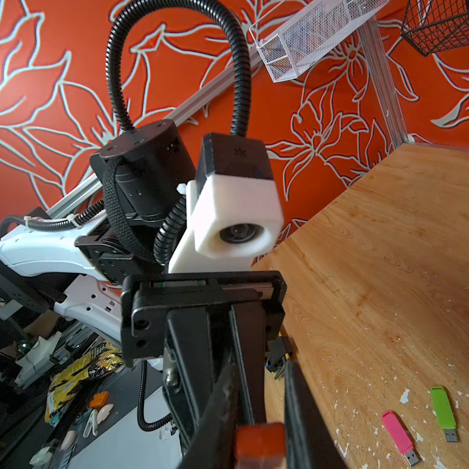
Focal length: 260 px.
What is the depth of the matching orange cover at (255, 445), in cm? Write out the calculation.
Real size ~ 1.2 cm
Edge pixels: (234, 445), (285, 445)
Size in pixels = 285 - 234 = 51 px
Depth = focal length * real size / size in pixels = 260 * 1.2 / 51 = 6.1 cm
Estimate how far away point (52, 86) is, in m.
0.545
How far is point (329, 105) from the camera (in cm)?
74.7
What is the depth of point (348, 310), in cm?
50.0
